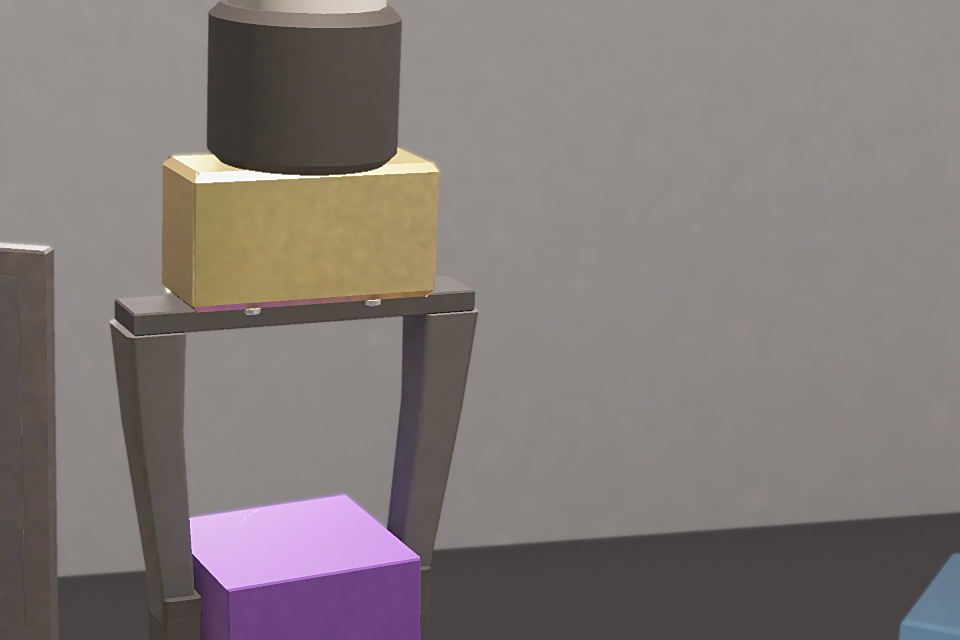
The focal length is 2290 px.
- Euclidean distance the surface at (205,20) to the surface at (106,509): 0.91 metres
- depth of the surface at (808,343): 4.53 metres
- line length the surface at (748,177) to the surface at (808,343): 0.37 metres
- the surface at (748,177) depth value: 4.40 metres
- distance from camera to the surface at (234,443): 4.24 metres
- est. distance the surface at (472,531) to the surface at (417,12): 1.01 metres
